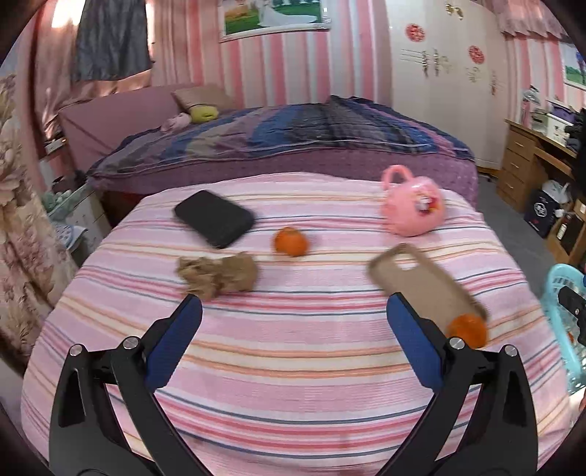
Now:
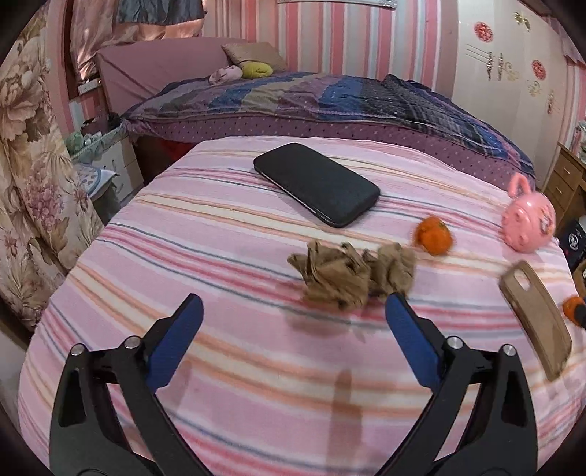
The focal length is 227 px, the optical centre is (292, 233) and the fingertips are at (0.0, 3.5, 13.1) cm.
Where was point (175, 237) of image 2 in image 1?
[122, 269]
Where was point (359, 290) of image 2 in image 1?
[207, 285]
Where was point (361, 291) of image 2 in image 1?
[208, 285]
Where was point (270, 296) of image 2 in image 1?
[169, 296]
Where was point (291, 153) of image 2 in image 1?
[197, 199]
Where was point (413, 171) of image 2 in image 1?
[295, 191]
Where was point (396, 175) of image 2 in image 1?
[277, 199]
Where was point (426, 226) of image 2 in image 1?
[279, 235]
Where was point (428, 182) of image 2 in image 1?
[307, 198]
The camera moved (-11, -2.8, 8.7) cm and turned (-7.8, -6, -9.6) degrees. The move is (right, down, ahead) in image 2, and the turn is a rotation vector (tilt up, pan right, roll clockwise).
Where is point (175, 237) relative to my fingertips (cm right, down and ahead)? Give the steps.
In image 1: (122, 269)
Lens distortion: too large to triangulate
Estimated depth ~ 20.5 cm
Right of the camera ~ -11.7 cm
Down from the camera ~ 0.4 cm
Offset = (right, down, depth) - fingertips = (-11.7, 0.4, 20.5) - (0.0, 3.5, 13.1) = (-11.7, -3.1, 7.4) cm
Is that point where the fingertips would close? no
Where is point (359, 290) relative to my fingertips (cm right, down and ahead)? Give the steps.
In image 1: (207, 285)
Lens distortion: too large to triangulate
Estimated depth ~ 13.7 cm
Right of the camera ~ 4.2 cm
Down from the camera ~ 3.7 cm
Offset = (right, down, depth) - fingertips = (4.2, 3.7, 13.7) - (0.0, 3.5, 13.1) = (4.2, 0.2, 0.6) cm
Is that point where the fingertips would close? maybe
